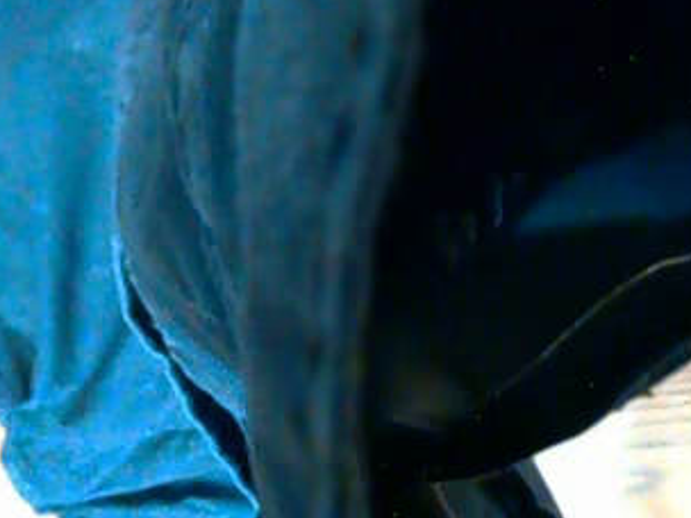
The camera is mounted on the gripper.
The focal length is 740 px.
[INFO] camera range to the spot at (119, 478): 0.417 metres
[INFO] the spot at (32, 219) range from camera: 0.383 metres
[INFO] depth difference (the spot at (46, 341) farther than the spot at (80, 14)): 0.058 metres
